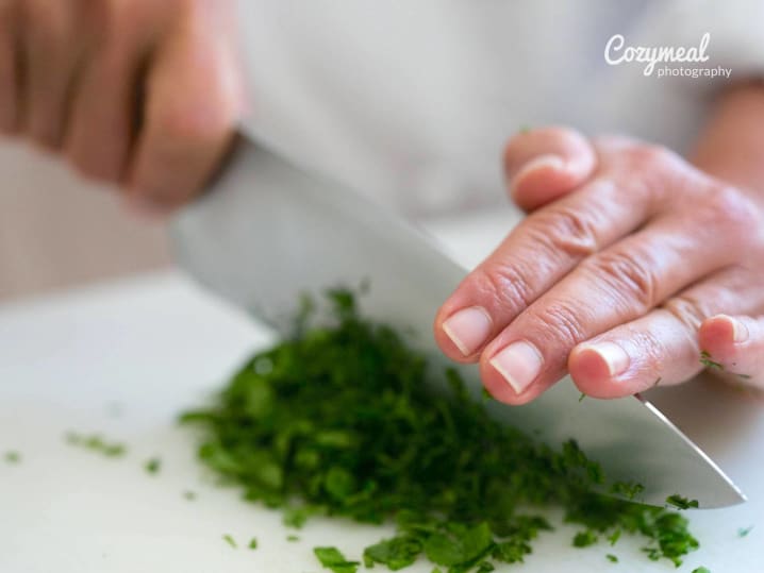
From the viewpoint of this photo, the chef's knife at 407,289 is 0.373 metres away.
